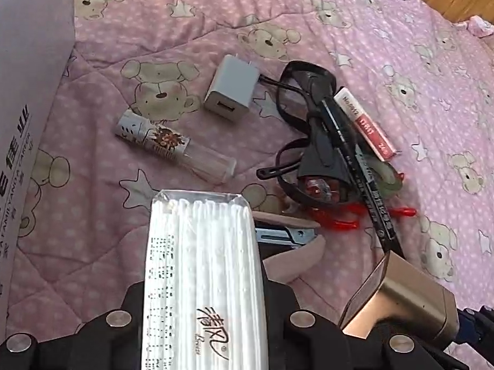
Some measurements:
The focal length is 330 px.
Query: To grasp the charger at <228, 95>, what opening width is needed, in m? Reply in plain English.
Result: The charger at <228, 95> has a width of 0.030 meters.
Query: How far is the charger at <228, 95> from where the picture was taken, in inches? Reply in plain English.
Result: In camera coordinates, the charger at <228, 95> has a depth of 8.9 inches.
